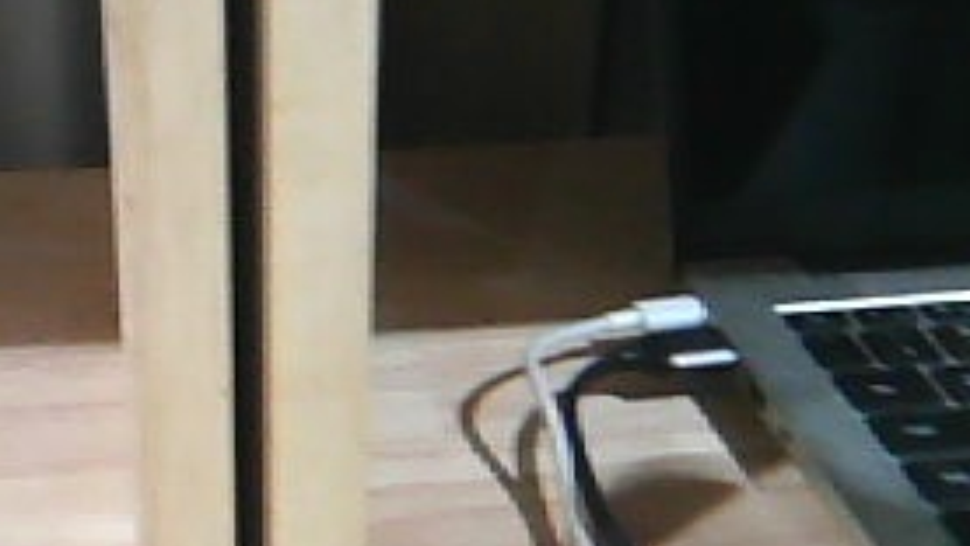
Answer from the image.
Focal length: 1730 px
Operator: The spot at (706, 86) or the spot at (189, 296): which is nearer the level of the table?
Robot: The spot at (706, 86)
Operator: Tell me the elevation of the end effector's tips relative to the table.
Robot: Approx. 131 millimetres
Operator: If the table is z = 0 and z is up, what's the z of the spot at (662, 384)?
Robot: Approx. 0 millimetres
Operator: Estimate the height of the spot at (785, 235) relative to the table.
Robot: Approx. 18 millimetres
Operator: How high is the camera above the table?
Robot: Approx. 215 millimetres
